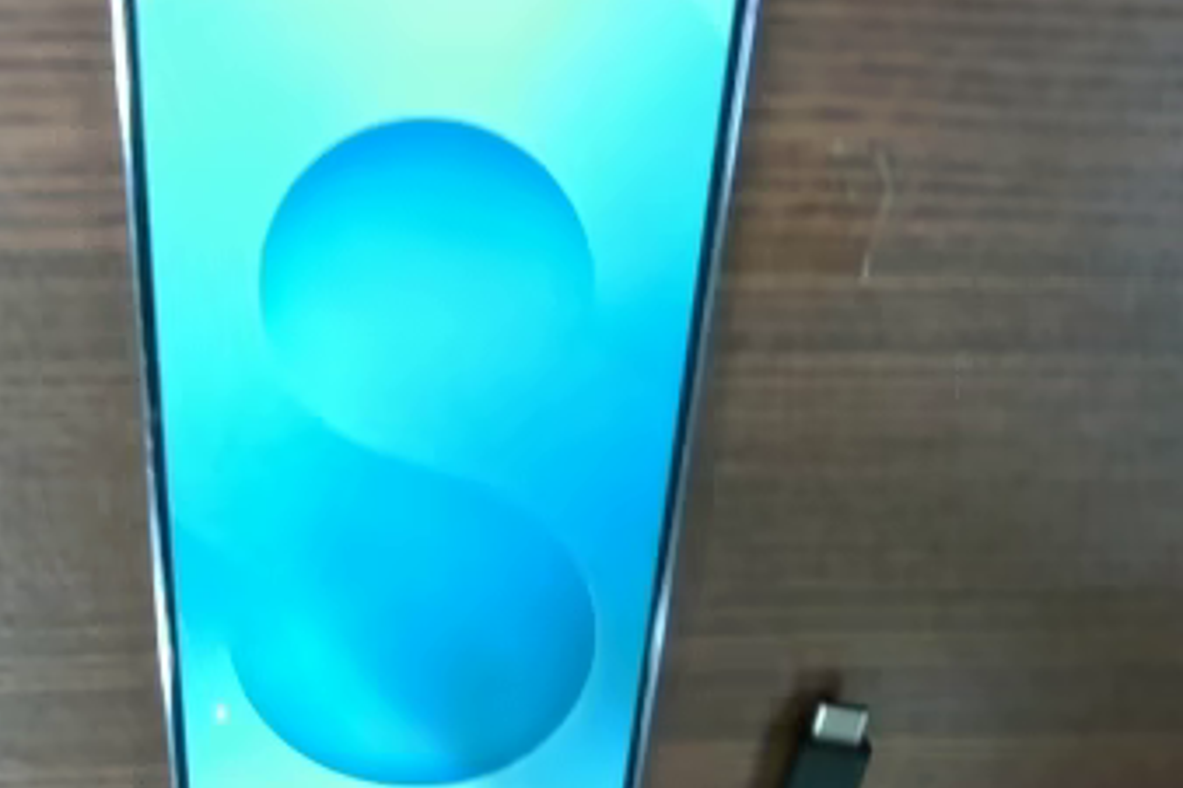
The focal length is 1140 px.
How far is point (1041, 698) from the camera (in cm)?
18.3
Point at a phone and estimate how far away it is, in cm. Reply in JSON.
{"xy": [432, 89], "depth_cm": 12.8}
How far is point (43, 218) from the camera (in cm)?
13.8
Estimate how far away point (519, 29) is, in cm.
12.6
